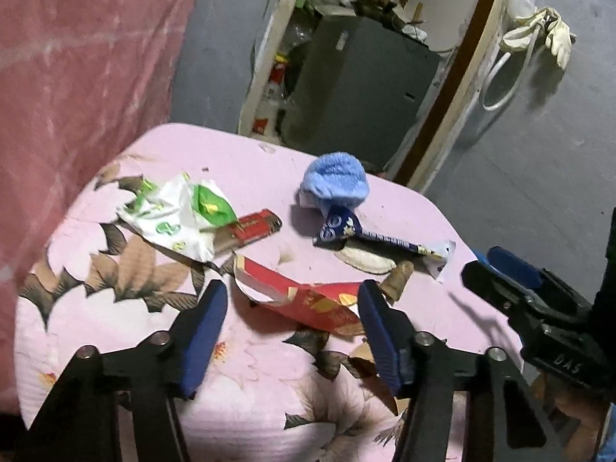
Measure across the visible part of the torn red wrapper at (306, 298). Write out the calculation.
Actual size ≈ 6.2 cm
Endpoints: (237, 282), (349, 308)
Size in pixels = √((349 - 237)² + (308 - 282)²) = 115 px
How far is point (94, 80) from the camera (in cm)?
18.3
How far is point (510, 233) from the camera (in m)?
0.684
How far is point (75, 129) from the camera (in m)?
0.177
